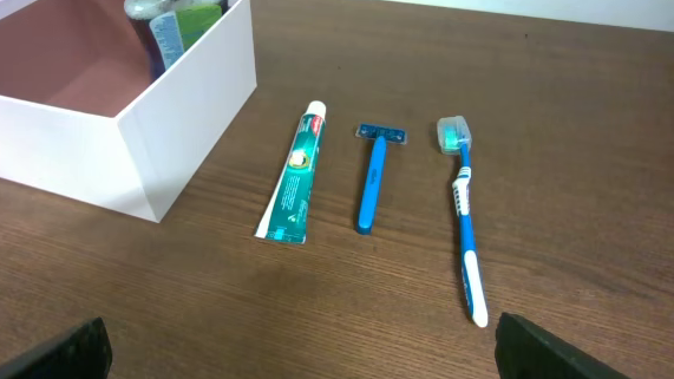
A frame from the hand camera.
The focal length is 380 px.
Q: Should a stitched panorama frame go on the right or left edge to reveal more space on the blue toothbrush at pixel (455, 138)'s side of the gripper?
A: Right
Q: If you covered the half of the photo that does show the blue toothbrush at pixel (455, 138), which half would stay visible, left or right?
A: Left
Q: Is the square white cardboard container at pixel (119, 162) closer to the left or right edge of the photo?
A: Left
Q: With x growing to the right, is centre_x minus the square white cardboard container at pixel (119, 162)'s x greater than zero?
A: Yes
